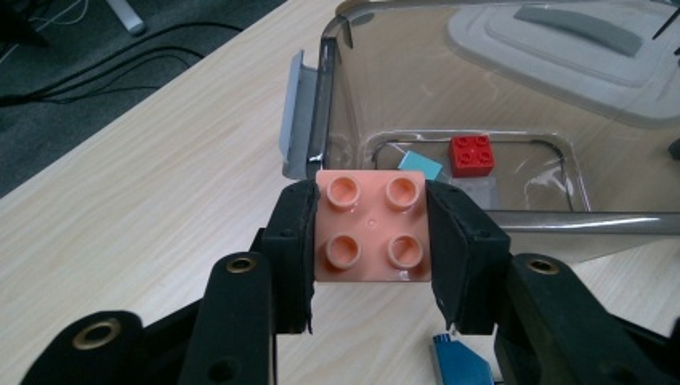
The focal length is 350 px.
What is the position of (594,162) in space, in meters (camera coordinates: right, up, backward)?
(0.230, 0.027, -0.312)

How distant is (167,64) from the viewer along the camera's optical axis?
4.319 feet

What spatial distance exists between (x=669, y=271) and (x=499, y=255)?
0.296m

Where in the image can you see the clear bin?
[496, 97]

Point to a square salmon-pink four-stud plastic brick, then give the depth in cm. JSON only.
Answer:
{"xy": [371, 226], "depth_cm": 10.6}

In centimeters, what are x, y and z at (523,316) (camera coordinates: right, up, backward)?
(3.4, -2.3, -6.4)

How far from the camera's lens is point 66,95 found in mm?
1292

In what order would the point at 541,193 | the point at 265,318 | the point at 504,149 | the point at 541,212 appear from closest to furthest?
the point at 265,318 → the point at 541,212 → the point at 541,193 → the point at 504,149

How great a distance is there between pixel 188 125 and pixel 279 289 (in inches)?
13.68

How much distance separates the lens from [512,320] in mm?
71

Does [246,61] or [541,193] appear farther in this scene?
[246,61]

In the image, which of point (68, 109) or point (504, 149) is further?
point (68, 109)

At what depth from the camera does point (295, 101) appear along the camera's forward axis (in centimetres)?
21.7

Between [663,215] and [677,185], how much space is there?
197 mm

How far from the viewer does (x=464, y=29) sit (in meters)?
0.247

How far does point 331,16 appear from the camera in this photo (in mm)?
432

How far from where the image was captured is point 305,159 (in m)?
0.204

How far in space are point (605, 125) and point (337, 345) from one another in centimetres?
31.7

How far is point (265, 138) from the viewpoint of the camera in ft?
1.176
